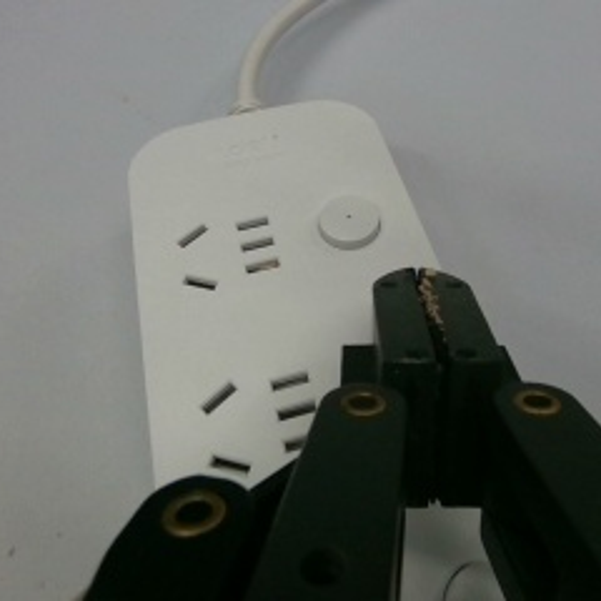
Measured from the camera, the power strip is 11.9 cm away.
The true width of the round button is 1.4 cm.
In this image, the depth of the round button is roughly 12.6 cm.
